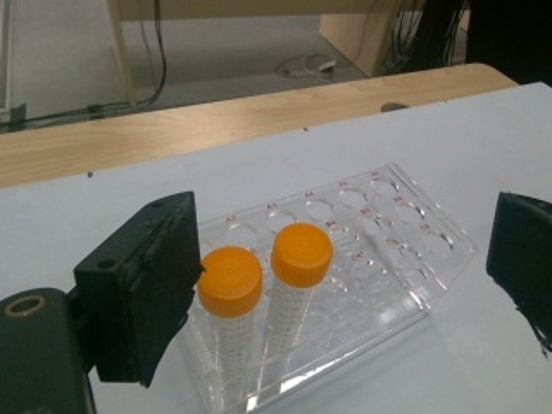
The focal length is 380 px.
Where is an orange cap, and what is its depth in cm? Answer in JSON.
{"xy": [230, 280], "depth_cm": 11.7}
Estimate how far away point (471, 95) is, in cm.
53.4
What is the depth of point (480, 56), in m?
1.391
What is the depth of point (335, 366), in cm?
22.5
